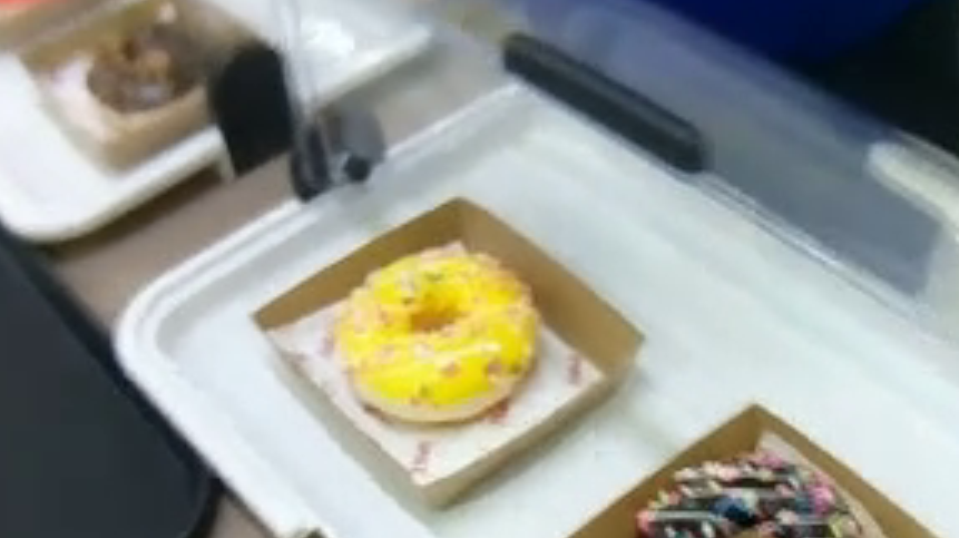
Input: With an aperture of 59 millimeters, is the gripper too narrow for the yellow donut?
Output: Yes
Input: Locate the brown cardboard holder near (x=599, y=335) first; is the yellow donut on its left or right side in the image?
Output: left
